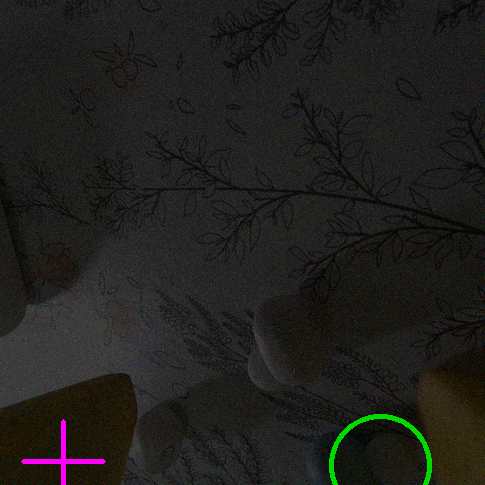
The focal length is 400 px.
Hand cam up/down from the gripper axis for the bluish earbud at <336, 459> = Down
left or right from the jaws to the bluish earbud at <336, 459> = Right
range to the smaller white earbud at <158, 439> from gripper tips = 5.2cm
